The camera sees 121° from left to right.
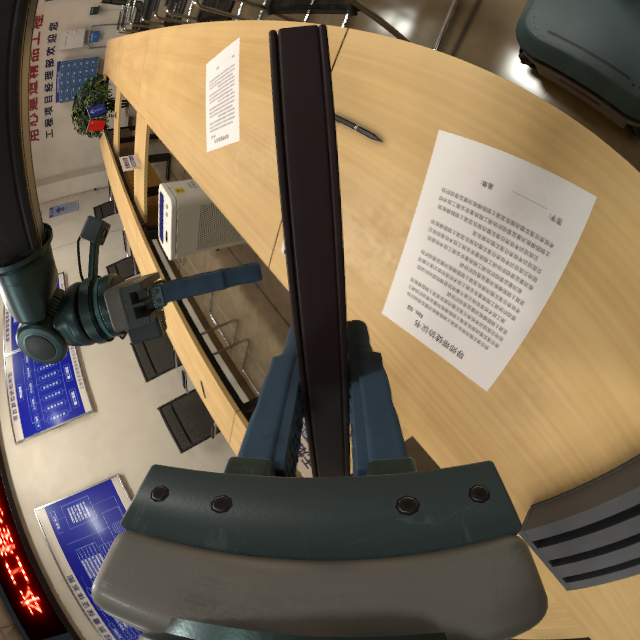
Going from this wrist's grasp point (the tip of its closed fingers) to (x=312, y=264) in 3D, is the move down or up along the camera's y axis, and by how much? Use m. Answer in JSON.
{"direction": "up", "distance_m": 0.025}

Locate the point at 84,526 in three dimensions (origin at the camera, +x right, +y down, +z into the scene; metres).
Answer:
(-1.990, 1.745, 1.589)

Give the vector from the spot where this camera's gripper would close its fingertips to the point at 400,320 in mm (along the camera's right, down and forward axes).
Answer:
(122, -8, 300)

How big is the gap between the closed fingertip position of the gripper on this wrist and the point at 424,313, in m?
0.30

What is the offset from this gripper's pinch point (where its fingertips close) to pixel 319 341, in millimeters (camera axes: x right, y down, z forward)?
(-5, -1, -67)

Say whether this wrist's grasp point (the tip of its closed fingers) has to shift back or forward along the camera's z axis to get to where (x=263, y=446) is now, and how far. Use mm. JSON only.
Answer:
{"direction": "back", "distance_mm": 88}

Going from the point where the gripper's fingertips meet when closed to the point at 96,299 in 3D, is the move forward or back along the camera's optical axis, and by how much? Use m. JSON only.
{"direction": "forward", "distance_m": 0.060}

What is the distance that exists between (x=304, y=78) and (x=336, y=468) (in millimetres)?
149

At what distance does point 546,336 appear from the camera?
29.9 cm

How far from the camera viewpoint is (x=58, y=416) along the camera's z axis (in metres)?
2.08

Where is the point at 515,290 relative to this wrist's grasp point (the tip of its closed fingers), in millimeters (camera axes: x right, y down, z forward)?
(233, -44, 148)

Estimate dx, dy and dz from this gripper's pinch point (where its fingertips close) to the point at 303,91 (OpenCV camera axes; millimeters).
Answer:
(-10, -74, -97)

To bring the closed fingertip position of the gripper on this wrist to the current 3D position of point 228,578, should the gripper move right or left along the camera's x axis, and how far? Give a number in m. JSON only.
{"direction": "left", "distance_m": 0.020}

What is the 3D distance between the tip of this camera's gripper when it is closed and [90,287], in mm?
234

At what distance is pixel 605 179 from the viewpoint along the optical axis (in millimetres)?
191

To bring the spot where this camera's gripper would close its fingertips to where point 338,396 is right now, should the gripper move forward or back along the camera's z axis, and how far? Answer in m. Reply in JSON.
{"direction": "back", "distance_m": 0.058}

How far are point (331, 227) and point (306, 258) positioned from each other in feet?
0.04

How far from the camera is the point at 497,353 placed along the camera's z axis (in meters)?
0.36

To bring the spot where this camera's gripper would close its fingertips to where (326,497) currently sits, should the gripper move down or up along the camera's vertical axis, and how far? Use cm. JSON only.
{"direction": "down", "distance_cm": 2.7}
